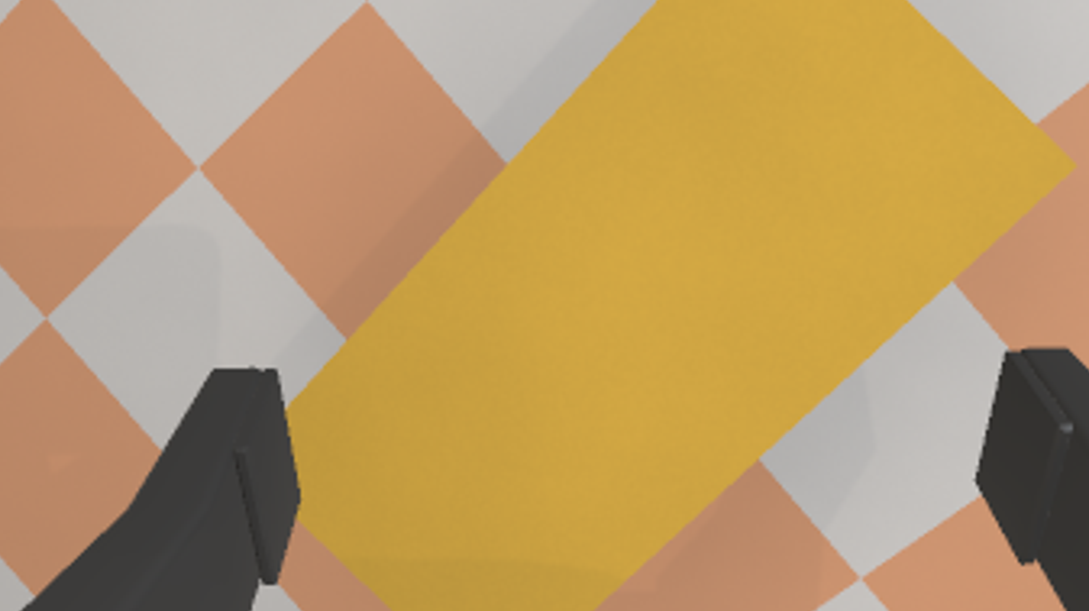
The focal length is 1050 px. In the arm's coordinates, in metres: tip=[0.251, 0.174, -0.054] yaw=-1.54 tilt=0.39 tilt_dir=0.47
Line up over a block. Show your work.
Block: pixel (657, 289)
Spot straight below the gripper: (642, 418)
Error right in the image ≈ 0.001 m
Error up in the image ≈ 0.016 m
Image right, in the arm's axes = (cos(yaw), sin(yaw)) = (cos(-1.54), sin(-1.54)) = (0.031, -1.000)
Image up, in the arm's axes = (-sin(yaw), cos(yaw)) = (1.000, 0.031)
Move = error right * image right + error up * image up = 0.001 * (0.031, -1.000) + 0.016 * (1.000, 0.031) = (0.016, -0.001) m
Goal = tip + move = (0.251, 0.174) + (0.016, -0.001) = (0.267, 0.173) m
Distance to move = sqrt(0.016^2 + (-0.001)^2) = 0.016 m
Already lined up (within 0.02 m)? 0.016 < 0.02, so yes
